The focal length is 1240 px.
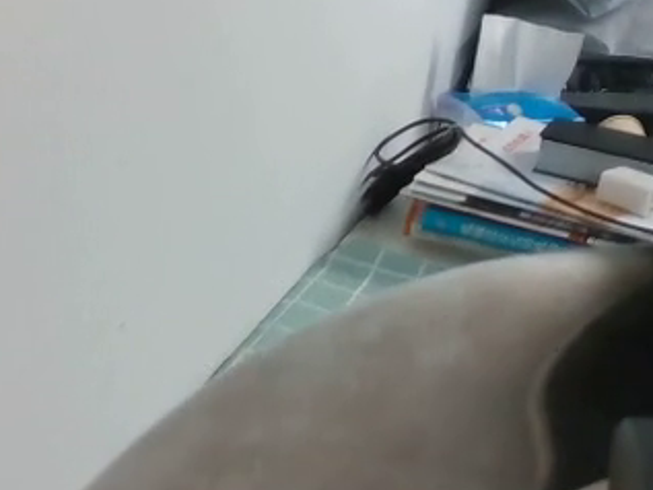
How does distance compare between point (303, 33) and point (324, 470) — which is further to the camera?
point (303, 33)

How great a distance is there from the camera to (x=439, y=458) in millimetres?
144

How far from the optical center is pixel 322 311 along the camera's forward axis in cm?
104.9

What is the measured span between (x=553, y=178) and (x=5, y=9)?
2.682 ft

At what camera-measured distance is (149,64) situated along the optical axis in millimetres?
705

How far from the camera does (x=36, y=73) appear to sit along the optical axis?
59.2 centimetres

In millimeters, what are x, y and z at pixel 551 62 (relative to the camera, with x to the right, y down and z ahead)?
(278, -226, 1524)

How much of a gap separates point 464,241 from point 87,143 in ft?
1.964

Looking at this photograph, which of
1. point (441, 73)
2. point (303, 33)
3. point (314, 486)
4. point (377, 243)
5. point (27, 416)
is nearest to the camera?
point (314, 486)

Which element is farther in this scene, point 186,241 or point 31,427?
point 186,241

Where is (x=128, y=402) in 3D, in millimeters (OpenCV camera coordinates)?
(-125, 100, 800)

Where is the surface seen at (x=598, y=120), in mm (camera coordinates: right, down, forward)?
(364, -167, 1645)

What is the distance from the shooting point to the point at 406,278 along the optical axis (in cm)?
113.3

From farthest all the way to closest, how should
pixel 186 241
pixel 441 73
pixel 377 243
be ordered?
pixel 441 73 > pixel 377 243 > pixel 186 241

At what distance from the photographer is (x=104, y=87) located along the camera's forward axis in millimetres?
661

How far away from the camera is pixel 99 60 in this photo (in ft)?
2.127

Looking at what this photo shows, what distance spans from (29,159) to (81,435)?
207 millimetres

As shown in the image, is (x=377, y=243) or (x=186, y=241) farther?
(x=377, y=243)

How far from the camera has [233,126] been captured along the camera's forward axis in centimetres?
85.5

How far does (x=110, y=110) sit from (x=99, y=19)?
0.181ft

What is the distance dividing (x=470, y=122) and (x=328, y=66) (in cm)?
40.6

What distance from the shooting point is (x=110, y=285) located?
72.9 cm

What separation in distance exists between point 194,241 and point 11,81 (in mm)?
279
